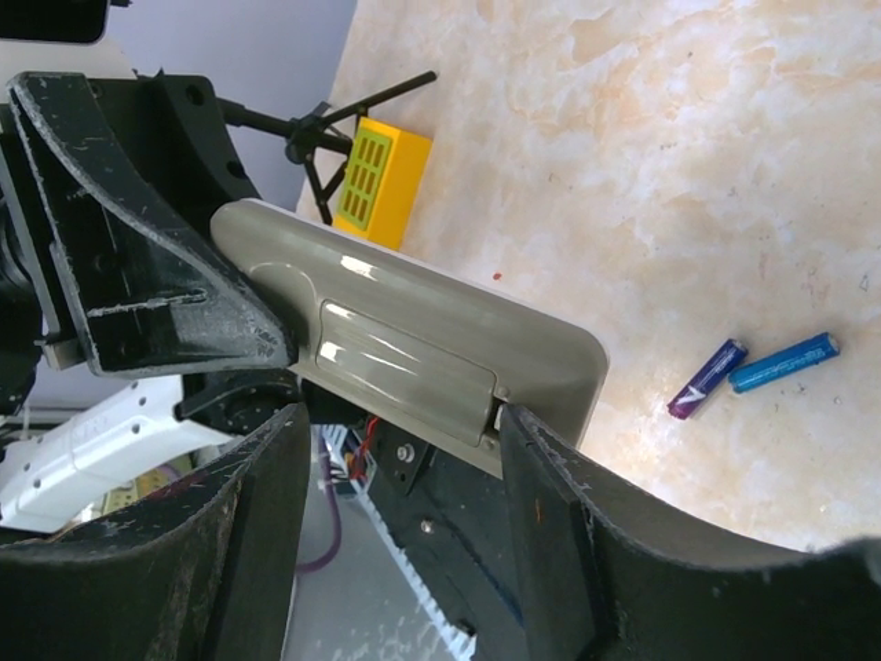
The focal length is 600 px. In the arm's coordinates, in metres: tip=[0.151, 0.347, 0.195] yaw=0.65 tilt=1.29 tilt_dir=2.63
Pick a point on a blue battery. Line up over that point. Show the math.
Blue battery: at (816, 350)
Going straight down, the gripper lands at: (752, 435)
Offset right in the image ~ 0.033 m
Offset up in the image ~ 0.032 m
Image right, in the arm's axes = (cos(yaw), sin(yaw)) = (cos(0.65), sin(0.65)) = (0.796, 0.605)
Image up, in the arm's axes = (-sin(yaw), cos(yaw)) = (-0.605, 0.796)
Move = offset right * image right + offset up * image up = 0.033 * (0.796, 0.605) + 0.032 * (-0.605, 0.796) = (0.007, 0.045) m
Target = tip + move = (0.151, 0.347) + (0.007, 0.045) = (0.158, 0.392) m
Length of the move = sqrt(0.007**2 + 0.045**2) = 0.046 m
Lined up already (within 0.02 m)? 0.046 >= 0.02, so no
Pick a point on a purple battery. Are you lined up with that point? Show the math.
Purple battery: at (731, 354)
Going straight down, the gripper lands at: (752, 435)
Offset right in the image ~ -0.001 m
Offset up in the image ~ 0.035 m
Image right, in the arm's axes = (cos(yaw), sin(yaw)) = (cos(0.65), sin(0.65)) = (0.796, 0.605)
Image up, in the arm's axes = (-sin(yaw), cos(yaw)) = (-0.605, 0.796)
Move = offset right * image right + offset up * image up = -0.001 * (0.796, 0.605) + 0.035 * (-0.605, 0.796) = (-0.022, 0.027) m
Target = tip + move = (0.151, 0.347) + (-0.022, 0.027) = (0.129, 0.374) m
Length of the move = sqrt((-0.022)**2 + 0.027**2) = 0.035 m
Lined up (within 0.02 m)? 0.035 >= 0.02, so no
